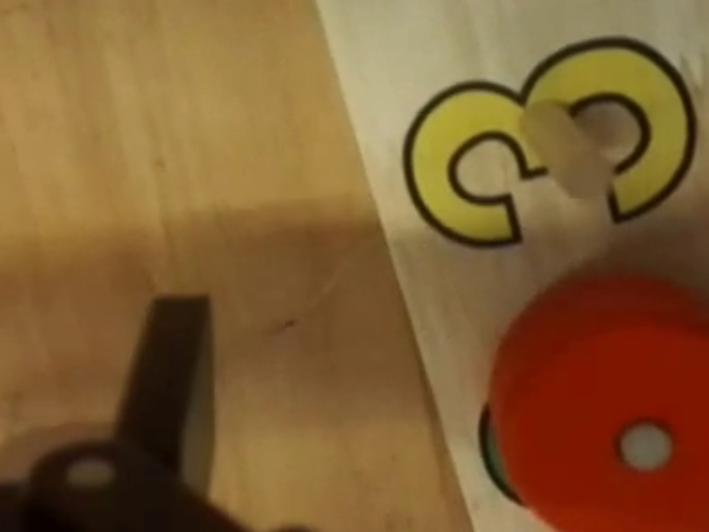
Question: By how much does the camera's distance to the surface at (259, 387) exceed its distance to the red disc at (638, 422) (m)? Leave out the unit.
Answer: 0.034

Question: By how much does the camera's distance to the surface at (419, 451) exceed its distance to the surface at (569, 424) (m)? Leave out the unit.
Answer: 0.036

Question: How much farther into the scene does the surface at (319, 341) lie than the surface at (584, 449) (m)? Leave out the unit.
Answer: 0.029

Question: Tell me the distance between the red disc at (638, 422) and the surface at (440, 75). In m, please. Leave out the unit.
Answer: 0.057

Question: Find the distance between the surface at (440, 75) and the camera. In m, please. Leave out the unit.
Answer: 0.191

